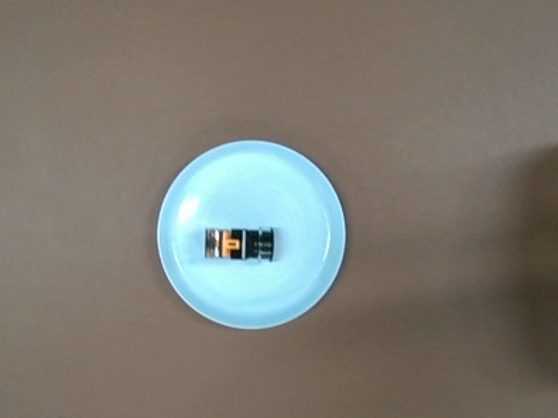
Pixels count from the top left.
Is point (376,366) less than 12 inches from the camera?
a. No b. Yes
a
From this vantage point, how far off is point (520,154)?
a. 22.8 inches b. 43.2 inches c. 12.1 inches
a
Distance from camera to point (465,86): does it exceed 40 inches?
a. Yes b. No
b
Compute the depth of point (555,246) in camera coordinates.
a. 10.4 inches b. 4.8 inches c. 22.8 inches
c
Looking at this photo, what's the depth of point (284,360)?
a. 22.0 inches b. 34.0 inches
a
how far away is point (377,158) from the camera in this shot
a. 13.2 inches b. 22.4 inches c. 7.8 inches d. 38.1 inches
b
